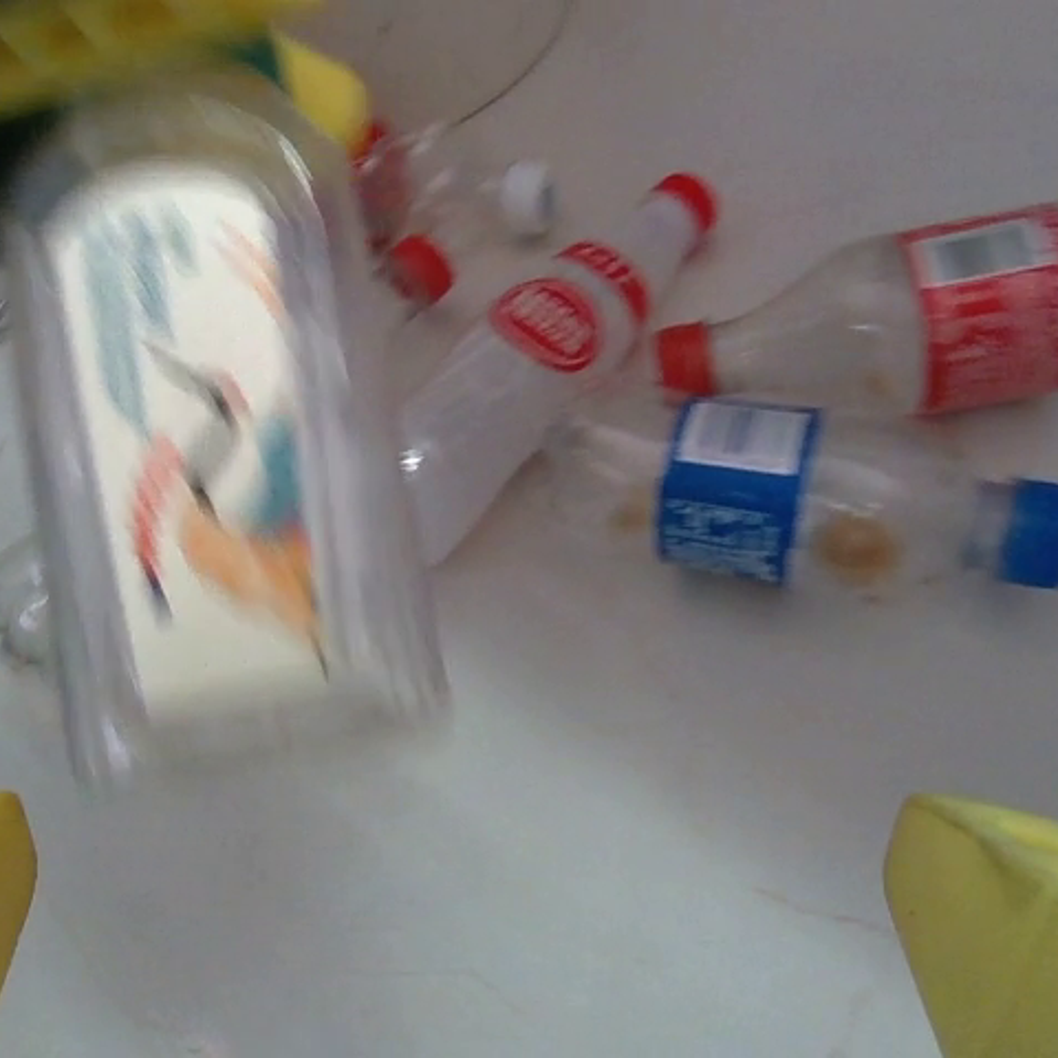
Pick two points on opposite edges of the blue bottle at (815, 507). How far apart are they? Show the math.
True size: about 5.1 cm
Edges: (807, 586), (826, 415)
Size in pixels = sqrt((826 - 807)^2 + (586 - 415)^2) = 172 px
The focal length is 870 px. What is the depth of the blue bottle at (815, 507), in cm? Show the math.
Depth = focal length * true size / size in pixels = 870 * 5.1 / 172 = 25.8 cm
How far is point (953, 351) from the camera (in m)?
0.265
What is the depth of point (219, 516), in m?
0.121
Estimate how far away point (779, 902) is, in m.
0.249
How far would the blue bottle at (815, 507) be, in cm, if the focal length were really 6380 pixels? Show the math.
Depth = focal length * true size / size in pixels = 6380 * 5.1 / 172 = 189.2 cm
